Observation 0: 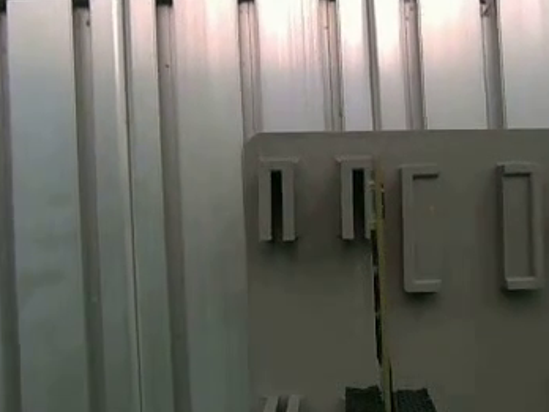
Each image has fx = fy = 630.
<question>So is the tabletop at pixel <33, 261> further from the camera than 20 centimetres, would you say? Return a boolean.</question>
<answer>true</answer>
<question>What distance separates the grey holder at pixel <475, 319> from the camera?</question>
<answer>29.2 centimetres</answer>
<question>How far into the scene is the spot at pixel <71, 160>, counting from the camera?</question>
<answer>31.1 centimetres</answer>
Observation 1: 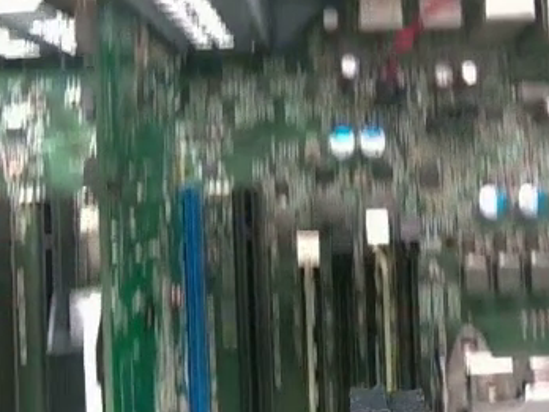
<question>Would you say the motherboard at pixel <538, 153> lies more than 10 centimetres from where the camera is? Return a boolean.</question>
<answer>true</answer>
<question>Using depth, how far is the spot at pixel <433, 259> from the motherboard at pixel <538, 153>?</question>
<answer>4.8 centimetres</answer>
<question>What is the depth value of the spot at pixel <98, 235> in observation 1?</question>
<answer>14.6 centimetres</answer>
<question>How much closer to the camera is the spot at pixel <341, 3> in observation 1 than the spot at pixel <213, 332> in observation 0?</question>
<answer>11.8 centimetres</answer>
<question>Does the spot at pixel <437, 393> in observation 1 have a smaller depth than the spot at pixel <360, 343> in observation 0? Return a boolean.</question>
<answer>true</answer>
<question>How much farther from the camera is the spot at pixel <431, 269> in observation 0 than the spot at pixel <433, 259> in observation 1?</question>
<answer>8.6 centimetres</answer>
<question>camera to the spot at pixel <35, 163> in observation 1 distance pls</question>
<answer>21.0 centimetres</answer>
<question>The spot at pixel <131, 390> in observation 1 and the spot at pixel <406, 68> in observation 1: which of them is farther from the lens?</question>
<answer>the spot at pixel <406, 68> in observation 1</answer>
